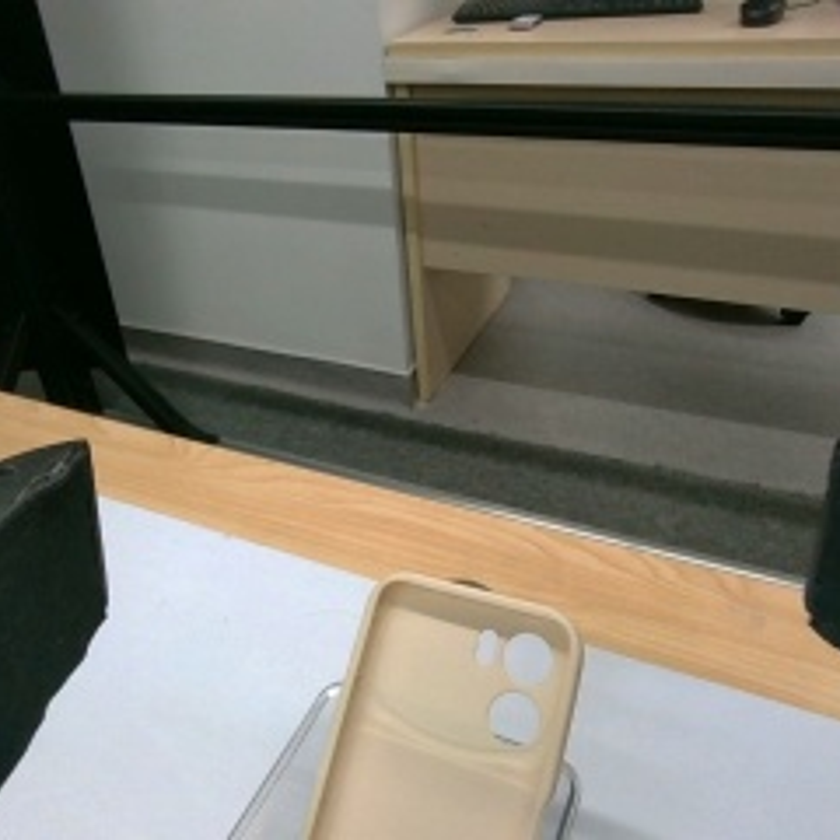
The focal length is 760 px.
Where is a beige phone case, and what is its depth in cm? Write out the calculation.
Position in the image: (442, 764)
Edges: (342, 700), (563, 755)
Apparent size = √((563 - 342)² + (755 - 700)²) = 228 px
Actual size ≈ 8.1 cm
Distance from the camera = focal length · actual size / apparent size = 760 · 8.1 / 228 = 27.0 cm
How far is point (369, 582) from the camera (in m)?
0.43
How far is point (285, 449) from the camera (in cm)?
166.0
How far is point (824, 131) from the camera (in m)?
0.82
